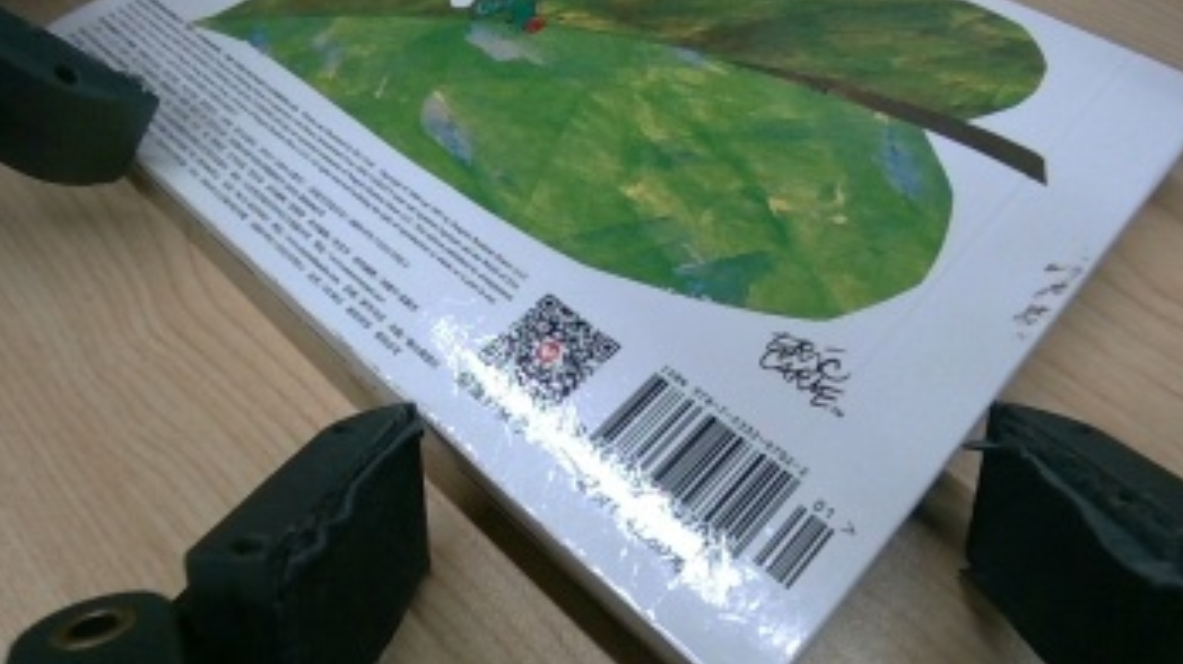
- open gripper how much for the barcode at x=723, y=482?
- 0.4 inches
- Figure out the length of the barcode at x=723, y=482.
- 0.9 inches
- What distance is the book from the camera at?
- 4.0 inches
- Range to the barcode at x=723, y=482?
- 3.3 inches
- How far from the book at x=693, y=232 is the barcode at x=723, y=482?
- 1.5 inches
